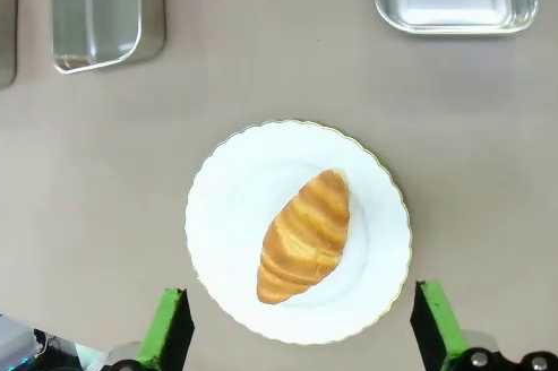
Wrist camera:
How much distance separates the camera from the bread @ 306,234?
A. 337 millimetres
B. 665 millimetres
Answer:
A.
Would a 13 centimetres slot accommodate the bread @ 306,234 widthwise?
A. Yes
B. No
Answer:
A.
